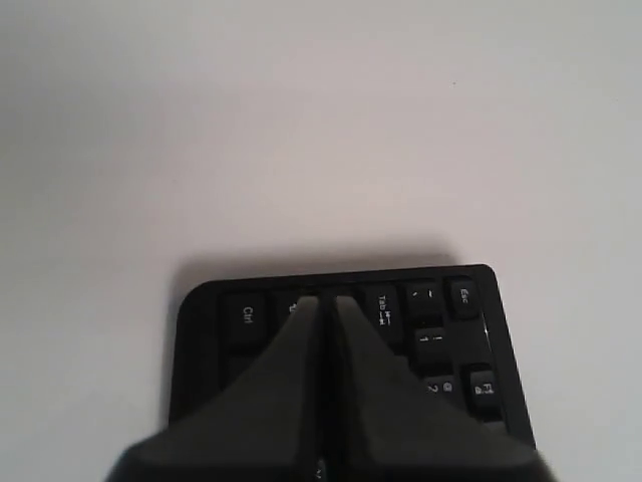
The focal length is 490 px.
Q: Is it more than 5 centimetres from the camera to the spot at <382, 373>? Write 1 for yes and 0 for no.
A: 1
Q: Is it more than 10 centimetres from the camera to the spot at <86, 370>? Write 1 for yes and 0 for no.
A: 1
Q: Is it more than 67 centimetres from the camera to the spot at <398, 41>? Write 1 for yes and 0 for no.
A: 0
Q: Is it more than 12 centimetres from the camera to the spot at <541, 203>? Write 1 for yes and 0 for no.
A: 1
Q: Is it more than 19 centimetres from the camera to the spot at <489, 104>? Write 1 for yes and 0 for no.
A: 1
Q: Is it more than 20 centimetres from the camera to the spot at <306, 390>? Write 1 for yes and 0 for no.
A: 0
